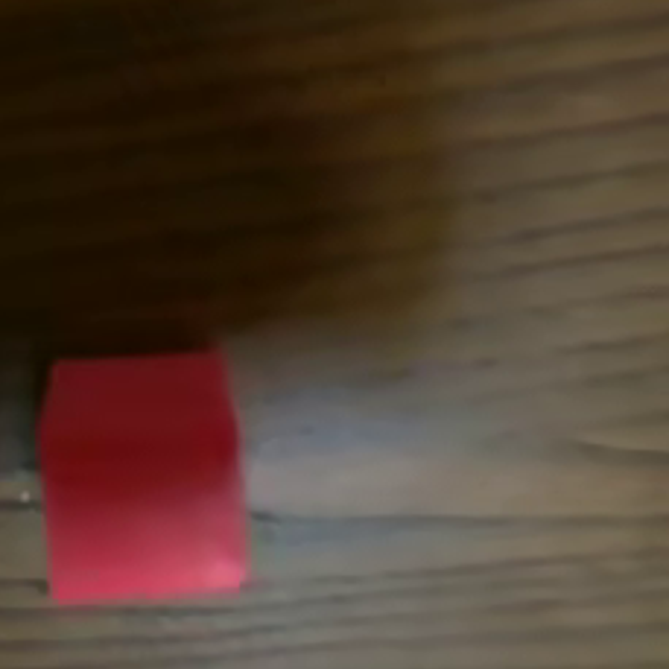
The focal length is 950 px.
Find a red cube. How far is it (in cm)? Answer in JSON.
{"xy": [144, 477], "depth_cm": 12.1}
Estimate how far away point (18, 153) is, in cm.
13.8
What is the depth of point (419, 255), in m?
0.149
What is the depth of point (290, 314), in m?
0.149
